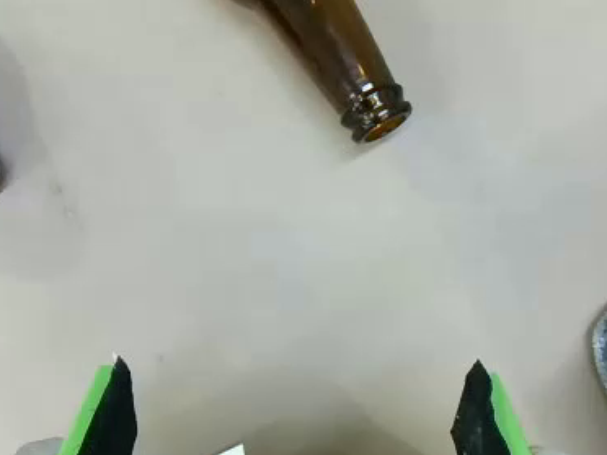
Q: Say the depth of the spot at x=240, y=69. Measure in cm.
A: Approximately 22.5 cm
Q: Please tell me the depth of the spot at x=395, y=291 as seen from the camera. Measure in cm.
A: Approximately 21.3 cm
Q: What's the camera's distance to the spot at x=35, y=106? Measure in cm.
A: Approximately 21.5 cm
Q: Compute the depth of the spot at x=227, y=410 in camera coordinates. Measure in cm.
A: Approximately 20.0 cm
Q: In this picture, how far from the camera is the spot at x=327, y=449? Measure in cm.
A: Approximately 20.0 cm
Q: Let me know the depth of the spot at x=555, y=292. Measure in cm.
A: Approximately 21.4 cm
